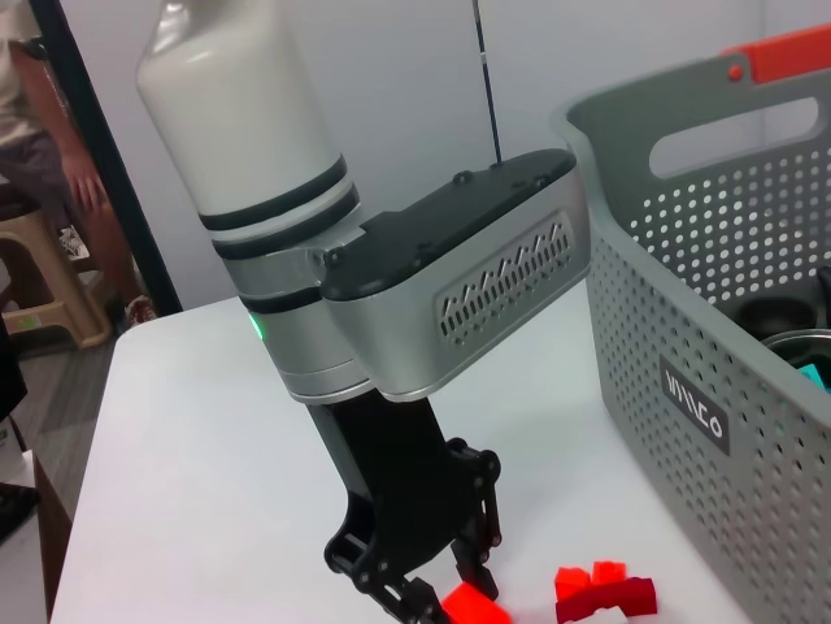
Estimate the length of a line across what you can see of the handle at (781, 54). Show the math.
True size ≈ 2.4 cm
Edge pixels: (777, 37), (787, 77)
Size in pixels = √((787 - 777)² + (77 - 37)²) = 41 px
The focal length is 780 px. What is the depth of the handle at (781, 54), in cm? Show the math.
Distance from the camera = focal length × true size / size in pixels = 780 × 2.4 / 41 = 45.7 cm
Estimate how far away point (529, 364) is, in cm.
57.3
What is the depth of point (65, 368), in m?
2.340
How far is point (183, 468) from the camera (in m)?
0.553
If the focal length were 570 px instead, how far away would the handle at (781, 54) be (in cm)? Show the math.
Distance from the camera = focal length × true size / size in pixels = 570 × 2.4 / 41 = 33.4 cm
